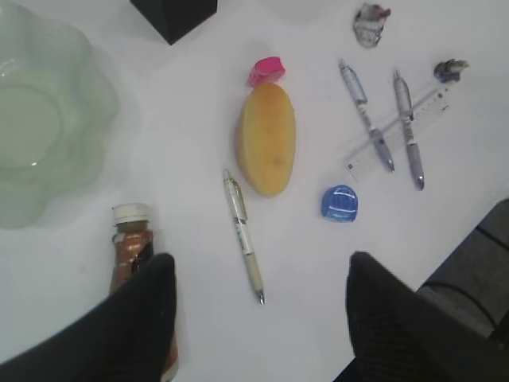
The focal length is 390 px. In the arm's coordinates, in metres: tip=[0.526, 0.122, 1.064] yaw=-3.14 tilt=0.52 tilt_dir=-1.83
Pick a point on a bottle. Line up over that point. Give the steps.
Bottle: at (133, 239)
Going straight down, the gripper lands at: (216, 243)
Gap right in the image ≈ -0.079 m
Gap up in the image ≈ 0.006 m
Image right, in the arm's axes = (cos(yaw), sin(yaw)) = (cos(-3.14), sin(-3.14)) = (-1.000, -0.002)
Image up, in the arm's axes = (-sin(yaw), cos(yaw)) = (0.002, -1.000)
Move = gap right × image right + gap up × image up = -0.079 × (-1.000, -0.002) + 0.006 × (0.002, -1.000) = (0.079, -0.006) m
New position = tip + move = (0.526, 0.122) + (0.079, -0.006) = (0.605, 0.116) m
Length of the move = √(0.079² + (-0.006)²) = 0.079 m
Lined up already (within 0.02 m)? 0.079 ≥ 0.02, so no
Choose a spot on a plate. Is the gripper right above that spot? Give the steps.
Plate: at (59, 103)
Going straight down, the gripper lands at: (216, 243)
Gap right in the image ≈ -0.169 m
Gap up in the image ≈ 0.144 m
Image right, in the arm's axes = (cos(yaw), sin(yaw)) = (cos(-3.14), sin(-3.14)) = (-1.000, -0.002)
Image up, in the arm's axes = (-sin(yaw), cos(yaw)) = (0.002, -1.000)
Move = gap right × image right + gap up × image up = -0.169 × (-1.000, -0.002) + 0.144 × (0.002, -1.000) = (0.169, -0.144) m
New position = tip + move = (0.526, 0.122) + (0.169, -0.144) = (0.695, -0.022) m
Length of the move = √(0.169² + (-0.144)²) = 0.222 m
Lined up (within 0.02 m)? 0.222 ≥ 0.02, so no
